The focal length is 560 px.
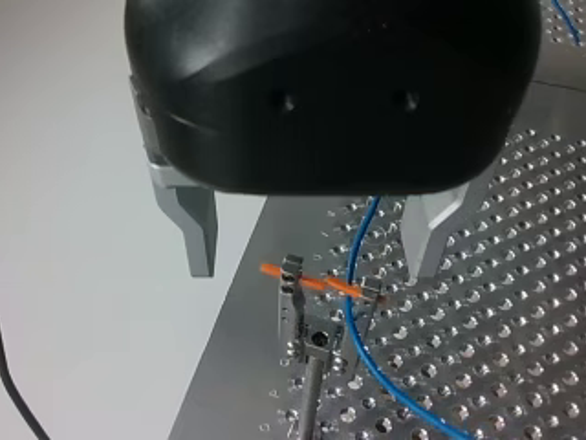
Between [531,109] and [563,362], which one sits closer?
[563,362]

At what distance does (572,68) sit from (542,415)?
13.17 inches

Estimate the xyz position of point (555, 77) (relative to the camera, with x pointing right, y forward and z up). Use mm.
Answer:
(232, 507, 125)

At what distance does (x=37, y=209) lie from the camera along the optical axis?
0.409 meters

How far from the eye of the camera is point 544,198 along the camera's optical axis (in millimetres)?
421

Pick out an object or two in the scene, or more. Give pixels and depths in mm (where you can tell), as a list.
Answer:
- clip (292, 292): 183 mm
- cable (350, 314)

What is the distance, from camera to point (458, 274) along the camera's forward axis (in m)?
0.375

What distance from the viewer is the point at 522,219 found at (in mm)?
406

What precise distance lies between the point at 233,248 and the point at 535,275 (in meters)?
0.203

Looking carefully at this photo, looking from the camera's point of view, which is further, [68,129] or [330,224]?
[68,129]

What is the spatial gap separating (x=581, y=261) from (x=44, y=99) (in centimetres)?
45.0

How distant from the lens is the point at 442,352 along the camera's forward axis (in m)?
0.339

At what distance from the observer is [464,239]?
393 millimetres

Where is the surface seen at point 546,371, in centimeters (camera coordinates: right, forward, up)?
(15.0, 33.4, -9.0)

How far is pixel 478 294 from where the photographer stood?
14.39 inches

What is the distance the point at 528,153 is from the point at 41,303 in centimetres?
37.7

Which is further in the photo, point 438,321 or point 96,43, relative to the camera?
point 96,43

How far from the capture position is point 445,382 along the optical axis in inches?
12.89
